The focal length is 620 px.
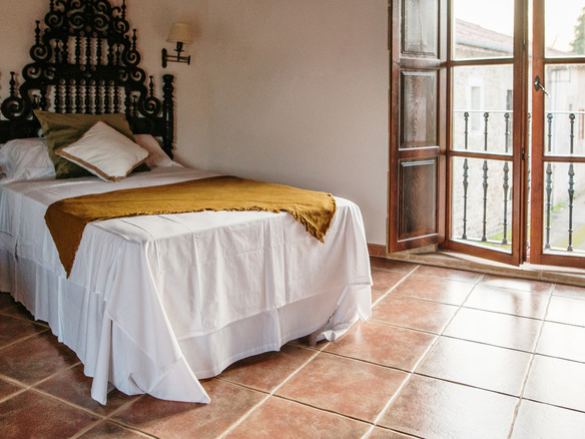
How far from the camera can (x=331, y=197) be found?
11.0 ft

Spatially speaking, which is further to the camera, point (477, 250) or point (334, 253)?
point (477, 250)

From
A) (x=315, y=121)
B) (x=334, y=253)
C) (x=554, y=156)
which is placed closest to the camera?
(x=334, y=253)

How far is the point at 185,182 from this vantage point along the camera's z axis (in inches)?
156

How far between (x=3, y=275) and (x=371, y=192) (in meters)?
2.64

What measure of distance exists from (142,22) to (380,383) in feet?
11.9

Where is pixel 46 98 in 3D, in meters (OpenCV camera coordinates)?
(-1.76, -0.86, 4.44)

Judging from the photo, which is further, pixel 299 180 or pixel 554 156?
pixel 299 180

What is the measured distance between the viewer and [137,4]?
495cm

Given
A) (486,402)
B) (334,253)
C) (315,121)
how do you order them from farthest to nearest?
(315,121) → (334,253) → (486,402)

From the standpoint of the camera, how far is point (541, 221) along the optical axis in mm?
4325

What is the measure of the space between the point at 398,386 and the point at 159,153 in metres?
2.87

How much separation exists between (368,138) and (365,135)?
4 cm

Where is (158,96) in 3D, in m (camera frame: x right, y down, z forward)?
(-1.12, -1.03, 5.17)

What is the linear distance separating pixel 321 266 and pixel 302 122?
85.8 inches

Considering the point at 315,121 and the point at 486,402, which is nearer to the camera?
the point at 486,402

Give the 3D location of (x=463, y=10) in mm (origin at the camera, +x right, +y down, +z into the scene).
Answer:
(1292, -1579, 4638)

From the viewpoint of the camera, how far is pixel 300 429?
230 centimetres

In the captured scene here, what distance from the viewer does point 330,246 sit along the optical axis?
3194 millimetres

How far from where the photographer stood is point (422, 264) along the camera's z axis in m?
4.65

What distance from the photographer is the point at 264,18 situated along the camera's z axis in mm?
5122

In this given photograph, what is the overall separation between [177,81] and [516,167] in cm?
286

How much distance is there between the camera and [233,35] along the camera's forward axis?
5315 millimetres
